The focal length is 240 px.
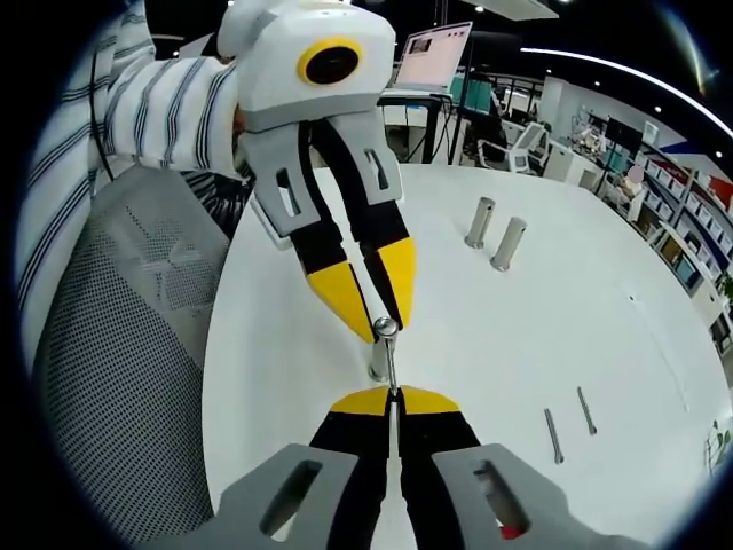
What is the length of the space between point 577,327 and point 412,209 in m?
0.281

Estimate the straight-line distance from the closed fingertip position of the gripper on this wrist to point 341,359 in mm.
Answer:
64

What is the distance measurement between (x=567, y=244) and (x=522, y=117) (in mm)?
5960

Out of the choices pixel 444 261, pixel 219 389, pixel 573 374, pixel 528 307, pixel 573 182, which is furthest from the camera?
pixel 573 182

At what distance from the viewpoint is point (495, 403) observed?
155 millimetres

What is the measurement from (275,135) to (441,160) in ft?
6.936

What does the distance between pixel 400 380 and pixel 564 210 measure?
1.881 feet

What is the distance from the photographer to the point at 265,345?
0.179 metres

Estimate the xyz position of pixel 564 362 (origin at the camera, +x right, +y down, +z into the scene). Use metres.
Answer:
(0.178, 0.081, 0.178)

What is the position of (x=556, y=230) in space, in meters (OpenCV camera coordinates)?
(0.326, -0.093, 0.365)

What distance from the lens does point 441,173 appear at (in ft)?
1.604

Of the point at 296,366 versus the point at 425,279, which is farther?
the point at 425,279

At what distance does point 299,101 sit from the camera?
0.084 meters

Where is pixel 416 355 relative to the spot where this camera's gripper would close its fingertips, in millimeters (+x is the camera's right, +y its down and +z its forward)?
(23, -2, 59)

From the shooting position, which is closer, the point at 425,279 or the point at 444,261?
the point at 425,279

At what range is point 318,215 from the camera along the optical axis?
11.0 cm

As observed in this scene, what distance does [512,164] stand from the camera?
1.693m

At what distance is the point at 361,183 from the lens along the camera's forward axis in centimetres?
12.1

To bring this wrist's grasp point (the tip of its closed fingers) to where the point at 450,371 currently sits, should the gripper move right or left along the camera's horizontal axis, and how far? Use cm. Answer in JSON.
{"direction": "right", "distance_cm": 4.9}

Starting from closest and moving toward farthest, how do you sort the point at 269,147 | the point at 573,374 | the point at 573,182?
the point at 269,147 < the point at 573,374 < the point at 573,182

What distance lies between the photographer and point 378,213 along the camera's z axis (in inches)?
4.81

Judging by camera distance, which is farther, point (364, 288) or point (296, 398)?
point (364, 288)

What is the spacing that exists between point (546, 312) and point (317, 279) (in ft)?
0.800

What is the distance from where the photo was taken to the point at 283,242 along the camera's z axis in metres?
0.108

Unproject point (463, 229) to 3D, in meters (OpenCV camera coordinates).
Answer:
(0.114, -0.071, 0.324)

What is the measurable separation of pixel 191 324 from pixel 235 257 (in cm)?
10.1

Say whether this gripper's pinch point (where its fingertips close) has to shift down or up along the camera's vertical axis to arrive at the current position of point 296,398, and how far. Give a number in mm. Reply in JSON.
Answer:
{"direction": "down", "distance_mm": 23}
